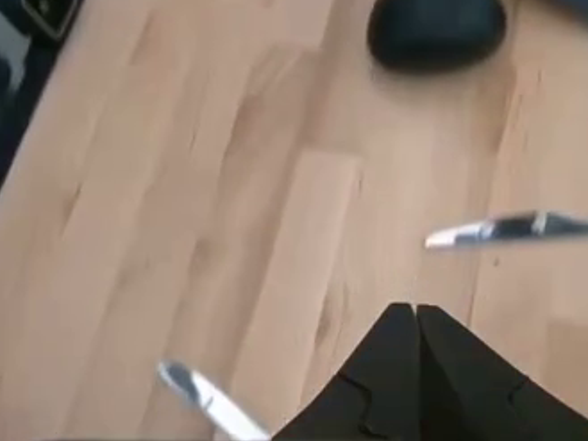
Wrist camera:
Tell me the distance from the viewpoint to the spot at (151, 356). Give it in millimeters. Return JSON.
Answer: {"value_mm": 374}
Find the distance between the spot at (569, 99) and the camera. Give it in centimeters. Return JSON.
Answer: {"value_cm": 38.6}
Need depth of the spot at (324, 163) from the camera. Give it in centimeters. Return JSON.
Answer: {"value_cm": 39.9}
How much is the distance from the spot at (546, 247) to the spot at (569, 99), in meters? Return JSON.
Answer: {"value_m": 0.111}
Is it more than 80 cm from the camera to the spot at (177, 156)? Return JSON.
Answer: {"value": false}
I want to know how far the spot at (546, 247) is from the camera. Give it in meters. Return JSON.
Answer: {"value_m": 0.355}
